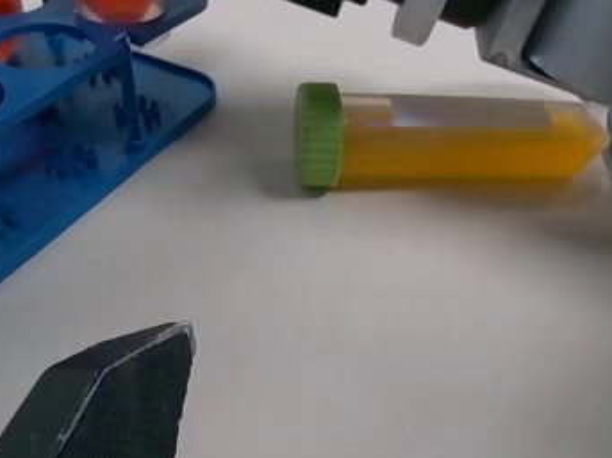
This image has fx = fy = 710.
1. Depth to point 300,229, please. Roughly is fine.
Roughly 23 cm.
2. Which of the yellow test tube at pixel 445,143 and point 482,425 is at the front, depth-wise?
Point 482,425.
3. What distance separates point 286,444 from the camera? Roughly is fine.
Roughly 17 cm.
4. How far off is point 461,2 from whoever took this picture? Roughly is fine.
Roughly 20 cm.
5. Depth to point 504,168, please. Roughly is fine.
Roughly 24 cm.
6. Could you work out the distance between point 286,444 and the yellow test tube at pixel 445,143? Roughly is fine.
Roughly 11 cm.
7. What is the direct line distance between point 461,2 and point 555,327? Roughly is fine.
Roughly 10 cm.
